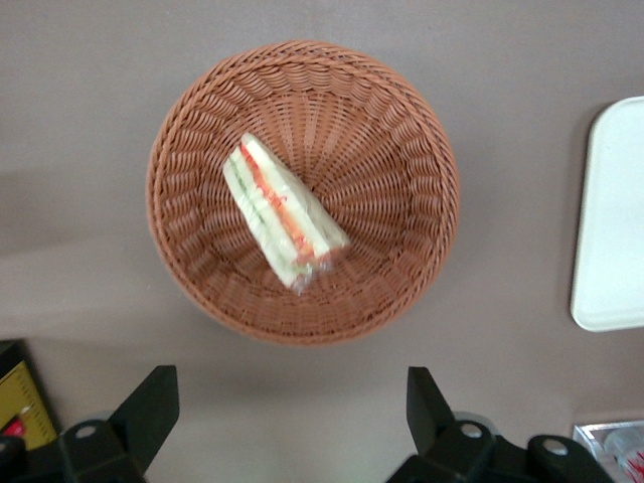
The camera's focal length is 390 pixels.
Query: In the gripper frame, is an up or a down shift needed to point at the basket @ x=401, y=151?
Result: up
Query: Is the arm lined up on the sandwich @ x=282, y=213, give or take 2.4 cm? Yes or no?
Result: no
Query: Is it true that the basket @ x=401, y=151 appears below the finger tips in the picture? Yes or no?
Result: no
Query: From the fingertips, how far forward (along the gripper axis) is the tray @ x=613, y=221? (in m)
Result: 0.273
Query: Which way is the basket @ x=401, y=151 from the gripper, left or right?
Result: right
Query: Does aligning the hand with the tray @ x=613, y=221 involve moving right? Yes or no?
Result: yes
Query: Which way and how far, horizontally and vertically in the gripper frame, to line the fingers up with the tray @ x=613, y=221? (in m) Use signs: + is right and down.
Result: (0.333, -0.035)
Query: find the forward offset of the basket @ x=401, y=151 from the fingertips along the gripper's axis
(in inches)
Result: 9.7
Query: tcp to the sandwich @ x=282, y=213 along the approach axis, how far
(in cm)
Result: 16.9
